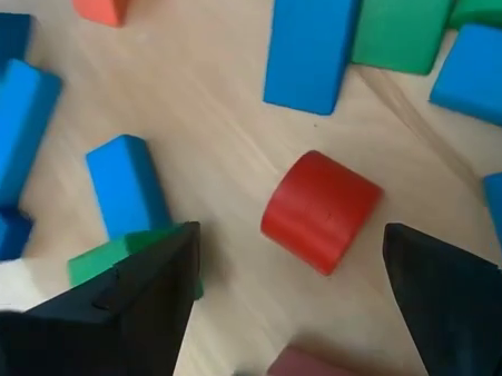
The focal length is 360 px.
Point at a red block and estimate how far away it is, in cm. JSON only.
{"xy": [325, 198], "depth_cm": 11.7}
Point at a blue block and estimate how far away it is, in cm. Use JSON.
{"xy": [316, 10], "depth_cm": 12.7}
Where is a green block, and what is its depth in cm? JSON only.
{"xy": [407, 1], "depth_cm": 12.0}
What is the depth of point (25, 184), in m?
0.20
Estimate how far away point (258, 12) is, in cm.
15.1
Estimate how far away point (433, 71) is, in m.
0.13
